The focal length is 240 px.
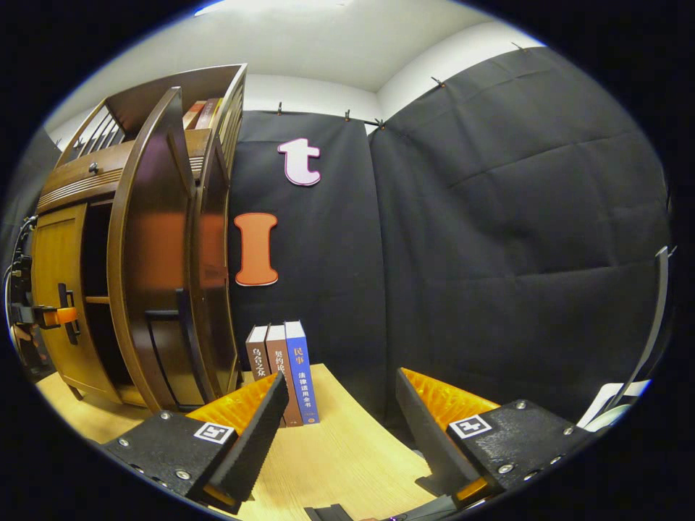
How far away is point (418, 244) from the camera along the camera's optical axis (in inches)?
32.96

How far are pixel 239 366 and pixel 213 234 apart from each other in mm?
542

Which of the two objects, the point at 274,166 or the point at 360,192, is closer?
the point at 274,166

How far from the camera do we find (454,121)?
63.0 cm

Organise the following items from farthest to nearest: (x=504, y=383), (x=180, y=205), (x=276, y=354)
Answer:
(x=504, y=383) > (x=276, y=354) > (x=180, y=205)

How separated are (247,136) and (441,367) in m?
1.34

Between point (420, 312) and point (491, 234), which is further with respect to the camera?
point (420, 312)

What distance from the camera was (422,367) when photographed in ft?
2.50

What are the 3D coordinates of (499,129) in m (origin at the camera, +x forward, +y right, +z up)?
(0.474, 0.468, 0.447)

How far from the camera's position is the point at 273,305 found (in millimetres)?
838

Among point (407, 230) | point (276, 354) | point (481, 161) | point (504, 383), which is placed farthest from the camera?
point (407, 230)

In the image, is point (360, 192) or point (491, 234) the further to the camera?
point (360, 192)

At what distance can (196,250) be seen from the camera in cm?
33.3

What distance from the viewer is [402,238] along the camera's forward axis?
3.063 feet

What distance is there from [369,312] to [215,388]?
70.7 centimetres

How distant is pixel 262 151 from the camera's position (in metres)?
0.87

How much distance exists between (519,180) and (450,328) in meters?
0.55

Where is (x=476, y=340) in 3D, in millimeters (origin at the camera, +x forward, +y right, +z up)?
(579, 393, -267)

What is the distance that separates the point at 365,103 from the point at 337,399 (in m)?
2.53

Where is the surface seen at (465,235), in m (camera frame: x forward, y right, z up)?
(0.649, 0.369, 0.089)

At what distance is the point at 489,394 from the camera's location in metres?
0.49

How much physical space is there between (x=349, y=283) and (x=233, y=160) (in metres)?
0.76

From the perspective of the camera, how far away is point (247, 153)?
0.85 meters
